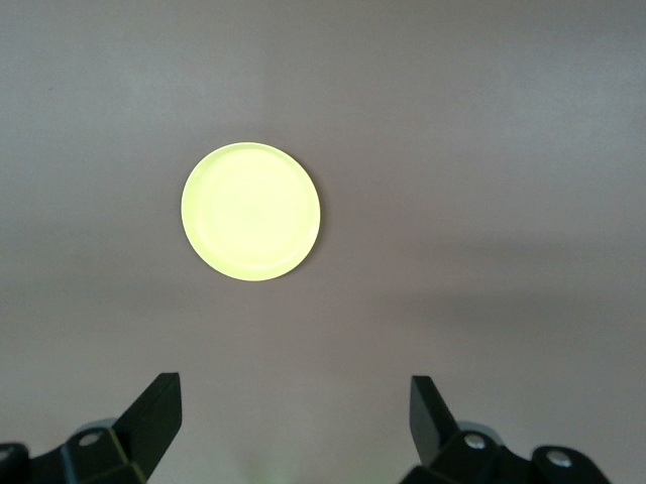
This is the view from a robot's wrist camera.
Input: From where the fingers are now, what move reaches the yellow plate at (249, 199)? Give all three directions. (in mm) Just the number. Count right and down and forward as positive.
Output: -88, -77, 375
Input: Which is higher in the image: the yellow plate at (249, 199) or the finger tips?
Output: the yellow plate at (249, 199)
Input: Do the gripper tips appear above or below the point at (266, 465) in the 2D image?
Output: above
